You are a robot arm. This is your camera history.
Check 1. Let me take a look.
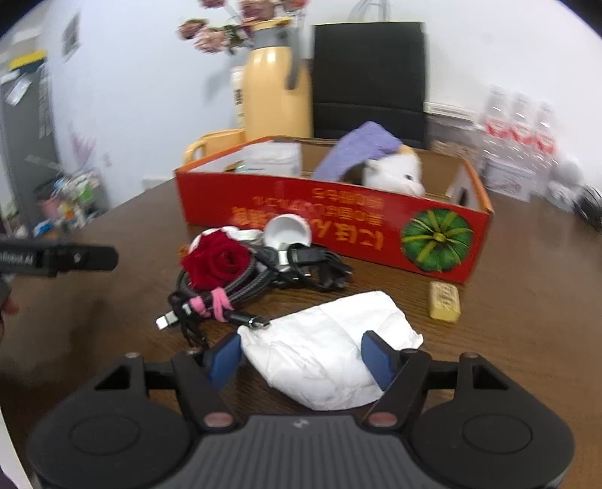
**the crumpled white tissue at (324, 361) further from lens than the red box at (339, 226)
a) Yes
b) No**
b)

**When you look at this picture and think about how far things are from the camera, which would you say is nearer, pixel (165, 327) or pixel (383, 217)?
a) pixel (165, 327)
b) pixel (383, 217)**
a)

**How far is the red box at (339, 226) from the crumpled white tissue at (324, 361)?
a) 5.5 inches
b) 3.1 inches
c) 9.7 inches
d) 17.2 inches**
a)

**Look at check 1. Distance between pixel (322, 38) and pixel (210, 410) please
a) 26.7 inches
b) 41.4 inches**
a)

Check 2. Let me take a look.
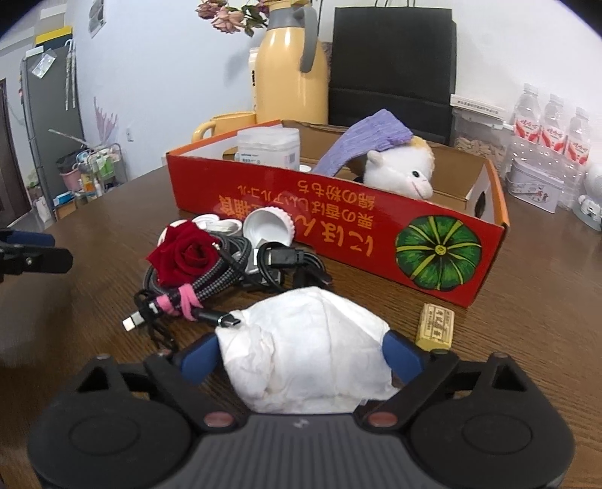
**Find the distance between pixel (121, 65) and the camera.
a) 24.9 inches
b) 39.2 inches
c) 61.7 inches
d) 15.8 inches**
b)

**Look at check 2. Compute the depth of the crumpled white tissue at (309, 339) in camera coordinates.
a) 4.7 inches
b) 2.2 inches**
a)

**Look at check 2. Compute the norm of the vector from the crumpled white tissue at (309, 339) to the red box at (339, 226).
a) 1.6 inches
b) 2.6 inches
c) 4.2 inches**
c)

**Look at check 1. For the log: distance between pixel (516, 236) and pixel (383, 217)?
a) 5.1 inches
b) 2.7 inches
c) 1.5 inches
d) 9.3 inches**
d)

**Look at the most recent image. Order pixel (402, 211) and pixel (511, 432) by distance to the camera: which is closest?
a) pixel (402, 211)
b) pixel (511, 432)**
b)

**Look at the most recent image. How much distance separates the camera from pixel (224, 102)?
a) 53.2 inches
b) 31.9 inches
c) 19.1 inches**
b)

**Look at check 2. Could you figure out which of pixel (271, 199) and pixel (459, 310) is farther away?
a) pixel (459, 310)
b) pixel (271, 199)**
b)

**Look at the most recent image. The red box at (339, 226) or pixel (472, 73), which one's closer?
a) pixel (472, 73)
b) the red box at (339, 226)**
b)

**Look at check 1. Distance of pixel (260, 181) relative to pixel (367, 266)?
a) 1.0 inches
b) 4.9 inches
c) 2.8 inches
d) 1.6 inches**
b)

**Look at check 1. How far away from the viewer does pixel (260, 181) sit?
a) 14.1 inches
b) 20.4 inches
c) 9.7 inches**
c)

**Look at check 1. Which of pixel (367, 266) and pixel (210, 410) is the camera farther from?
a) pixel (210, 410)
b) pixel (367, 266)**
b)

